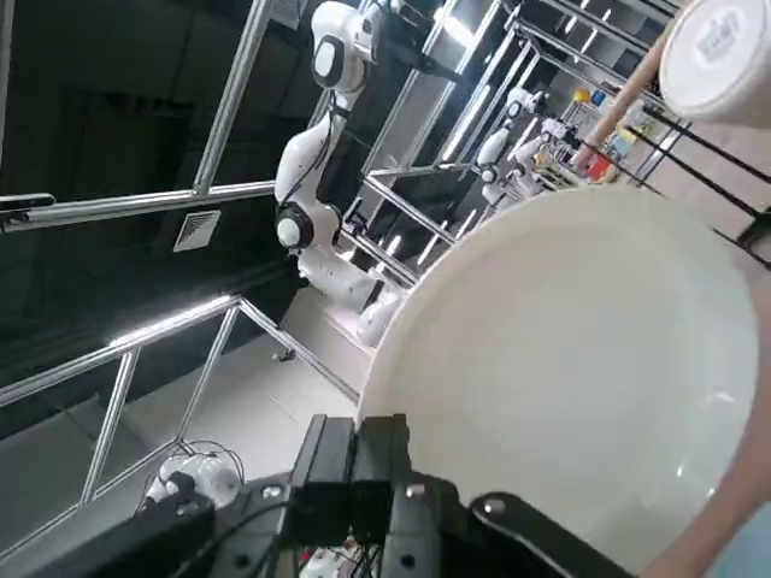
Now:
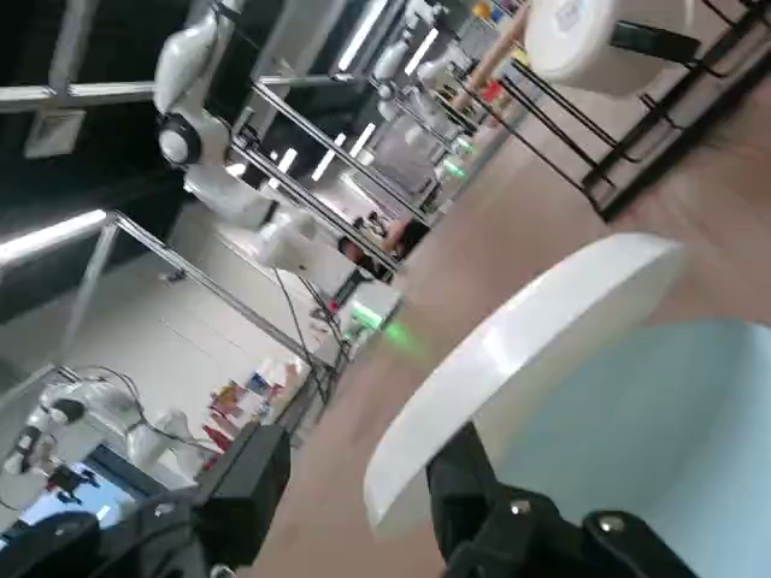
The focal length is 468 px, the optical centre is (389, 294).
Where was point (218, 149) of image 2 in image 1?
[328, 233]
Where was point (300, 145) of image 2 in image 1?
[405, 230]
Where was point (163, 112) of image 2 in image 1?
[280, 202]
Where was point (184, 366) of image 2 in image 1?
[289, 445]
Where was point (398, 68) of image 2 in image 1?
[499, 154]
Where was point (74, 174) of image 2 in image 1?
[207, 264]
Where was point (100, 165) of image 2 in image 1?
[229, 256]
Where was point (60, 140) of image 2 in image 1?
[200, 235]
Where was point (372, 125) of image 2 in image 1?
[475, 210]
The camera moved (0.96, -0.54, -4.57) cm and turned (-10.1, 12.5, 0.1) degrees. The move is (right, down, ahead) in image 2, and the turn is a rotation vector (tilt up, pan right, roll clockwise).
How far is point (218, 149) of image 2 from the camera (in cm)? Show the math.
Same point in image 1: (328, 233)
Lens distortion: small
With the camera's turn undone = (328, 233) rotated by (10.1, -12.5, -0.1) degrees = (214, 140)
Disparity in y = 140 − 149 = -9 px, too small to triangulate
Depth ≈ 114.2 cm
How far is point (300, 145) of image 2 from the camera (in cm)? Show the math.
Same point in image 1: (405, 230)
Lens distortion: small
With the camera's turn undone = (405, 230) rotated by (10.1, -12.5, -0.1) degrees = (300, 141)
Disparity in y = 141 − 145 = -4 px, too small to triangulate
Depth ≈ 541.3 cm
